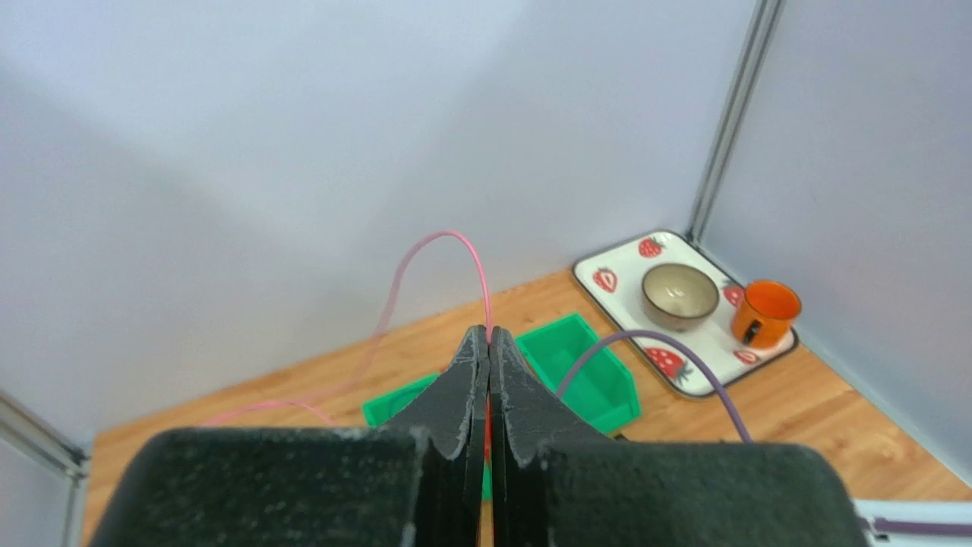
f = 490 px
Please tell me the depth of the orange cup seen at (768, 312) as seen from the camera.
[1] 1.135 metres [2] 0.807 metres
2
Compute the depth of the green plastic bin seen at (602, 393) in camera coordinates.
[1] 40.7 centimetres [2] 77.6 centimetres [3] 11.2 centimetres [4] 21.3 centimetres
2
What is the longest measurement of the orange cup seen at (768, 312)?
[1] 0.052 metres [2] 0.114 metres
2
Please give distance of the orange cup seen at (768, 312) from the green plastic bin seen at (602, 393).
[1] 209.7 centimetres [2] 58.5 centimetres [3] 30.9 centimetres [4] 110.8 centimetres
3
